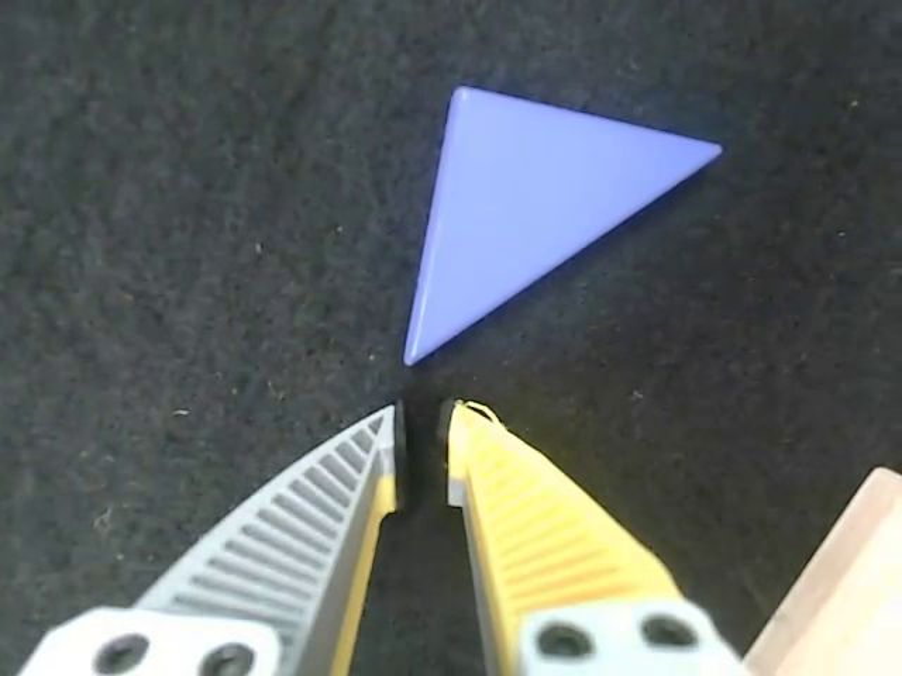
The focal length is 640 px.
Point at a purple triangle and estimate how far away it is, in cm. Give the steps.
Position in the image: (530, 211)
Endpoints: (453, 94), (566, 259)
Size in pixels = sqrt((566 - 453)^2 + (259 - 94)^2) = 200 px
Real size: about 3.5 cm
Distance from the camera = focal length * real size / size in pixels = 640 * 3.5 / 200 = 11.2 cm
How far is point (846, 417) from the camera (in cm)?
13.0
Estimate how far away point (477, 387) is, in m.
0.124
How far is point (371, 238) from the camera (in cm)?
11.8
